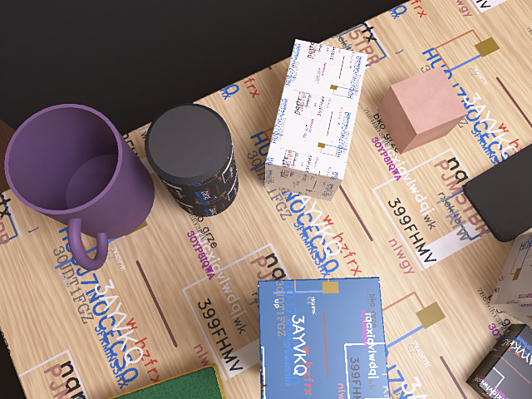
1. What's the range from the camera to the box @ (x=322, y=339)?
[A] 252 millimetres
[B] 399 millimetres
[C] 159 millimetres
A
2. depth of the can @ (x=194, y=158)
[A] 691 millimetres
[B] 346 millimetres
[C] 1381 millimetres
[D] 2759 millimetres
B
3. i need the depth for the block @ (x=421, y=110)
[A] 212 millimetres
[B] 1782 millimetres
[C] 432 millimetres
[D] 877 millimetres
C
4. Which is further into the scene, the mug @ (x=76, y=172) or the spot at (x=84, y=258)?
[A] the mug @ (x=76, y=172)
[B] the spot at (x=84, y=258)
A
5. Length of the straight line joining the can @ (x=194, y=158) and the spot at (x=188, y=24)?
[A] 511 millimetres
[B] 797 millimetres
A
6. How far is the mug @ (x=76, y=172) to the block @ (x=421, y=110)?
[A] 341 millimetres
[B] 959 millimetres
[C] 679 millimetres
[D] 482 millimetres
A
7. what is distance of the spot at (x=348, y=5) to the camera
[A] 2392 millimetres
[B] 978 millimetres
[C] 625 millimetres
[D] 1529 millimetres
B
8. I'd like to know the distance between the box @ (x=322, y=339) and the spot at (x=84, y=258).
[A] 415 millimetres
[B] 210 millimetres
B
